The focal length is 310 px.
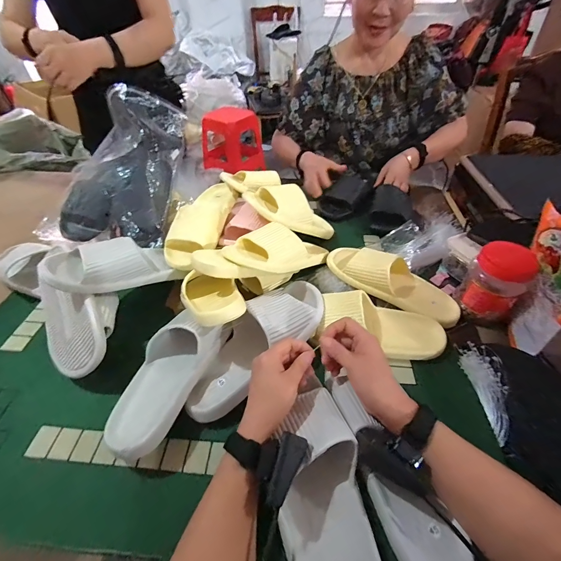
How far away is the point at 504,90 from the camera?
3.700 ft

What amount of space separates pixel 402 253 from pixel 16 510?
0.752m

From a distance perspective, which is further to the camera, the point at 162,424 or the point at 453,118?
the point at 453,118

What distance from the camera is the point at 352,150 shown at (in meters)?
0.975

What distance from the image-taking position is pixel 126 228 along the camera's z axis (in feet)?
2.104

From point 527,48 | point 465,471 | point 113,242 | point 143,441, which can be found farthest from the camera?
point 527,48

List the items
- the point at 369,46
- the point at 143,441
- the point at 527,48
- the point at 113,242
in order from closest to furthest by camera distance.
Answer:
the point at 143,441
the point at 113,242
the point at 369,46
the point at 527,48

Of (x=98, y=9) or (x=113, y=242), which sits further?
(x=98, y=9)

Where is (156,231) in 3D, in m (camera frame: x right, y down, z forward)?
(-0.271, -0.107, 0.669)

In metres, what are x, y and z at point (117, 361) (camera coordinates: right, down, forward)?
(-0.284, 0.142, 0.534)

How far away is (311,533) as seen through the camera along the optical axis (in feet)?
1.118

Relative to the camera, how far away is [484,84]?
2166 mm

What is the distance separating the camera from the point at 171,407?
0.418m

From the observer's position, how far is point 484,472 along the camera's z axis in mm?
330

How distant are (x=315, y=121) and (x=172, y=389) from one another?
3.000 ft

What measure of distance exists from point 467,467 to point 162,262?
0.571m

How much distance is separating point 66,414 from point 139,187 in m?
0.439

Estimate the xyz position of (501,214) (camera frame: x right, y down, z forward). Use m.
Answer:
(0.491, -0.146, 0.680)

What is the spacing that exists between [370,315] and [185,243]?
1.233 ft

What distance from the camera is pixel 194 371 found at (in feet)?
1.462

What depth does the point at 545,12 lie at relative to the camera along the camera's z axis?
1831 millimetres

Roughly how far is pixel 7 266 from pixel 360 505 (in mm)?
728

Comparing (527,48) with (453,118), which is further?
(527,48)
